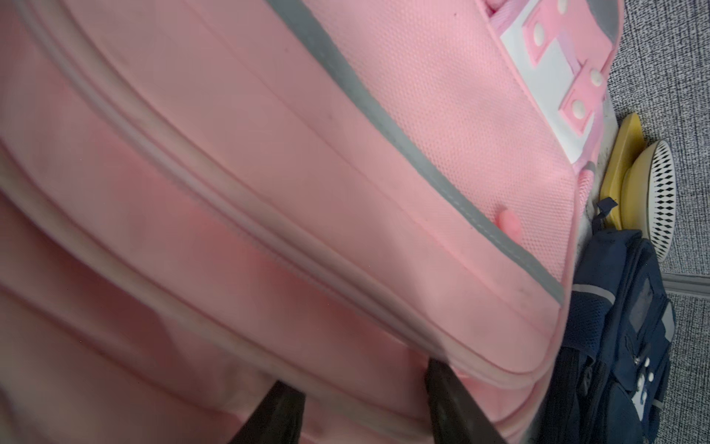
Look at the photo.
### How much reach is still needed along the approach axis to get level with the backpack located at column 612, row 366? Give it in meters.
The backpack located at column 612, row 366 is 0.139m ahead.

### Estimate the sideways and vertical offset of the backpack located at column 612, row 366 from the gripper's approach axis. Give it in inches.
Move 12.6in to the right and 8.0in down.

